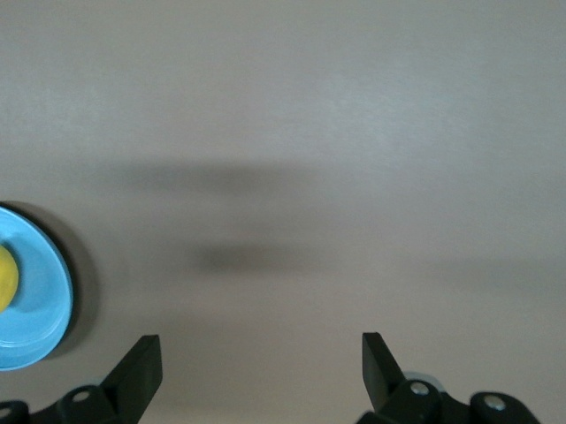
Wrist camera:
Left or right: which way must the jaws travel to line up with the yellow lemon @ x=9, y=268?
Left
Are my finger tips less than 0.8 metres off from the blue plate @ x=34, y=322?
Yep
How far is the yellow lemon @ x=9, y=268 beyond where the jaws currently end, along the gripper axis? Give it in metres.
Approximately 0.202 metres
